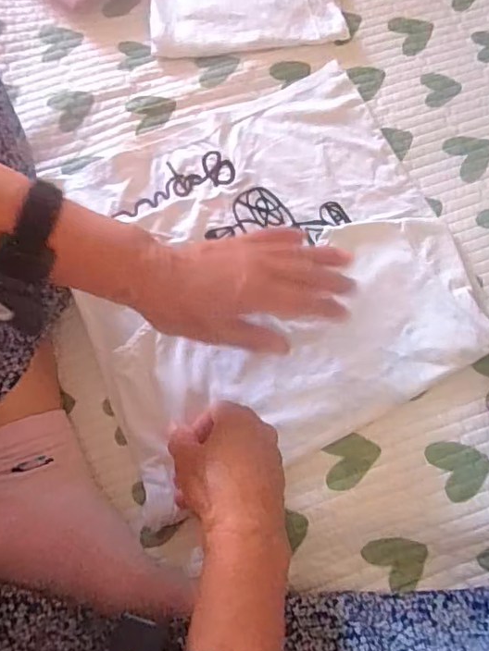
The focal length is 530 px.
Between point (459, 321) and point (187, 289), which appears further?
point (459, 321)

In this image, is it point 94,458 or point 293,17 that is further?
point 293,17

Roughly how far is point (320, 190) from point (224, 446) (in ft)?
0.90

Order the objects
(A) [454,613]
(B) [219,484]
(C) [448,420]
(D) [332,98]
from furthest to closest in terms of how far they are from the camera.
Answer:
(D) [332,98] > (C) [448,420] > (A) [454,613] > (B) [219,484]

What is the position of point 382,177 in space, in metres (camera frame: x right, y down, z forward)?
(0.136, -0.146, 0.515)

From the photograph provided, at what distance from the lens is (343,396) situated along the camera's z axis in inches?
17.92

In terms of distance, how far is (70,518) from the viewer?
407 millimetres

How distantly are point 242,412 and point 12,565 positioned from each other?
7.70 inches

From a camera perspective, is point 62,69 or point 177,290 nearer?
point 177,290

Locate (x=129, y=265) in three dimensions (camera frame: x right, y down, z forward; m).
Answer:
(-0.078, -0.040, 0.361)

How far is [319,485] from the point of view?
0.44 metres

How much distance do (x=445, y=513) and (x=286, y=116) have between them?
397 mm

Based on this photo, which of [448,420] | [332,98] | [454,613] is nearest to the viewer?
[454,613]

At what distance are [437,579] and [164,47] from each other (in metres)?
0.56

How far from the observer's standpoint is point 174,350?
0.47 m

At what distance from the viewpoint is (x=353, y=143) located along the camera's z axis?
52.6 cm

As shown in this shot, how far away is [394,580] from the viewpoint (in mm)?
418

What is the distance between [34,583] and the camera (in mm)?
397

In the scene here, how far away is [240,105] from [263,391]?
29.9 cm

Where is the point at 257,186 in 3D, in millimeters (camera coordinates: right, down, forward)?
(13, -135, 512)

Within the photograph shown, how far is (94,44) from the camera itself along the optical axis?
1.869ft

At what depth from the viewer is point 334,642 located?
1.174ft

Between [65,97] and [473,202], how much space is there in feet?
1.40
